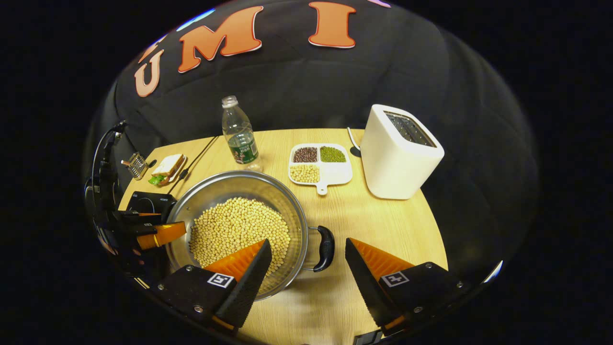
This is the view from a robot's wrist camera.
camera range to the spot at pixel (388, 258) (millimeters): 97
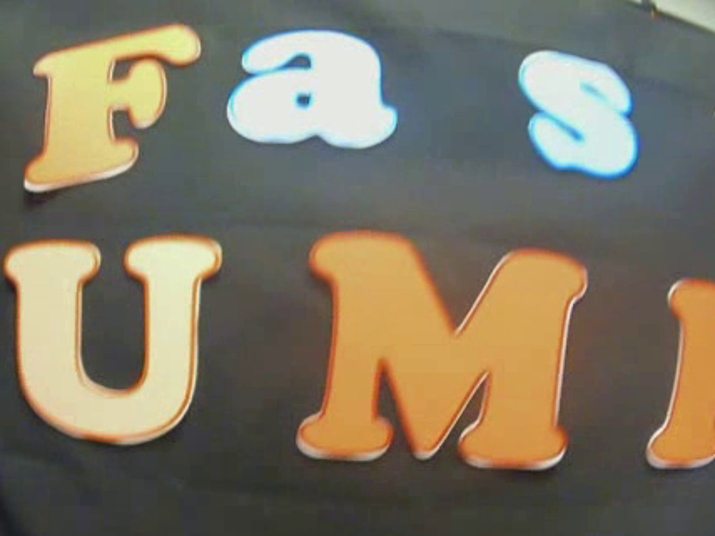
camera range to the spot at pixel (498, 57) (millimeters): 632
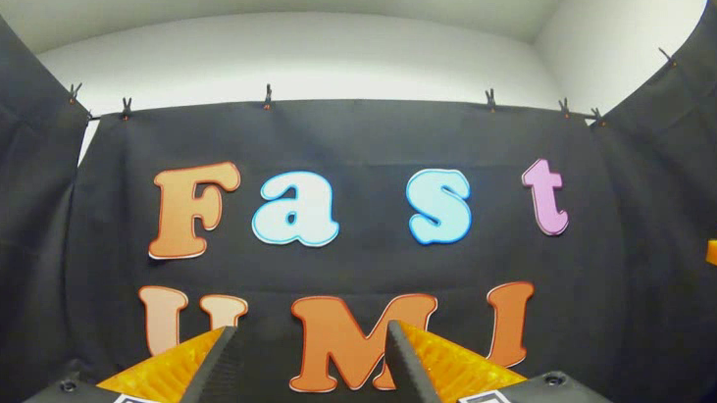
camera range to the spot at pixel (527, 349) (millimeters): 607
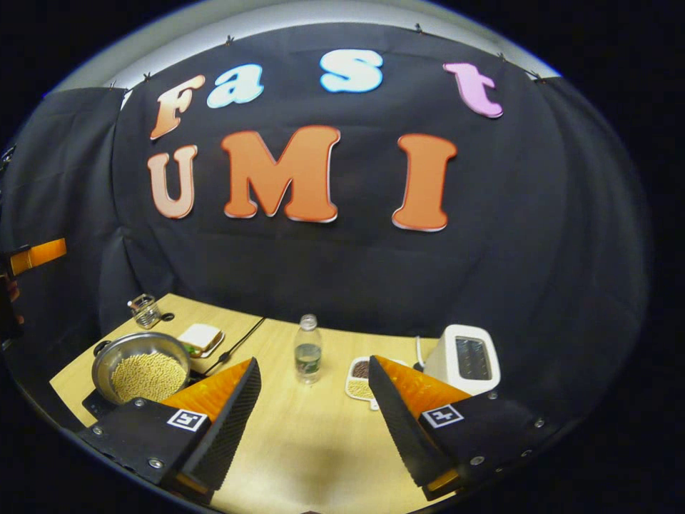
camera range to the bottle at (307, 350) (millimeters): 415
